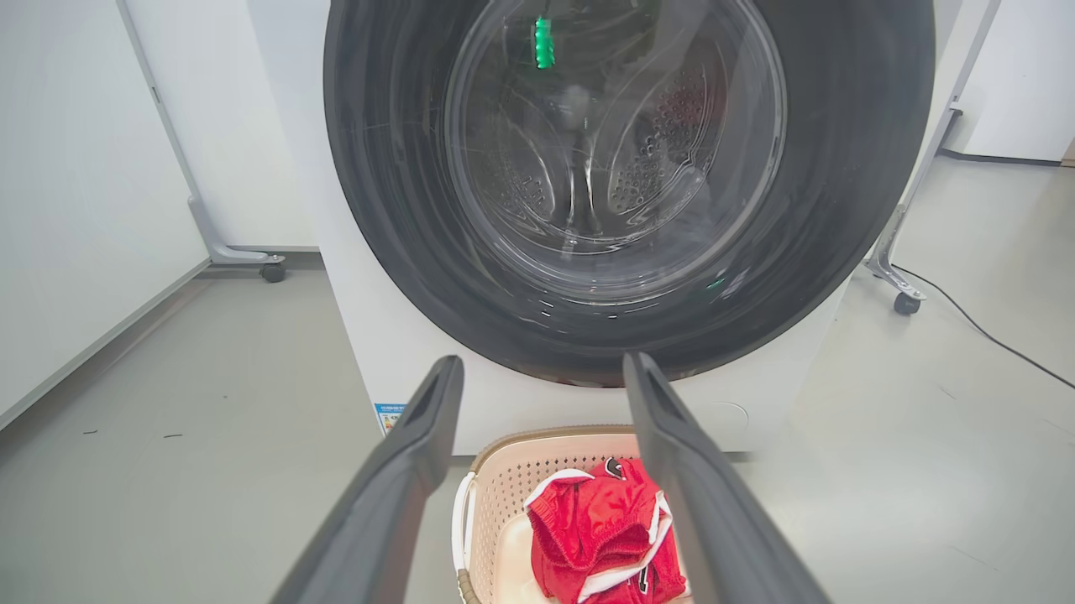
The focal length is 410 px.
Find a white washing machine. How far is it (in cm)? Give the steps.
Location: (602, 170)
Endpoints: (315, 227), (881, 227)
Size in pixels = 881 - 315 = 566 px
Actual size ≈ 55.3 cm
Depth = focal length * actual size / size in pixels = 410 * 55.3 / 566 = 40.1 cm
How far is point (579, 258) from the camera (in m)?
0.478
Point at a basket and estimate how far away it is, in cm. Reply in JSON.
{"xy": [516, 462], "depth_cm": 51.8}
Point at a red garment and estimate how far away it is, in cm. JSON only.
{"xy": [602, 552], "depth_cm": 42.1}
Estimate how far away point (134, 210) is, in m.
0.869
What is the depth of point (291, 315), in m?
0.962
